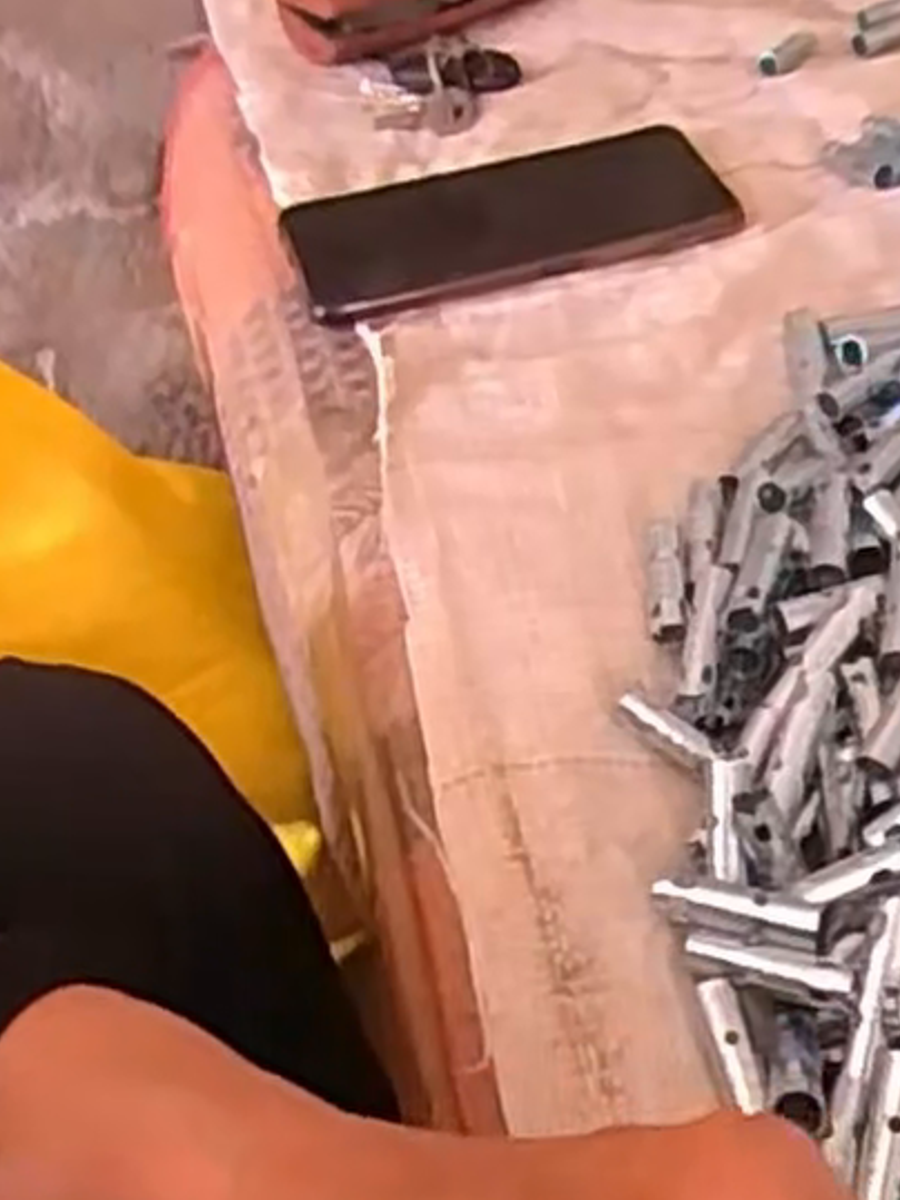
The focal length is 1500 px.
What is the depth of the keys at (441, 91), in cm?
66.3
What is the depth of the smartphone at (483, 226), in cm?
58.2
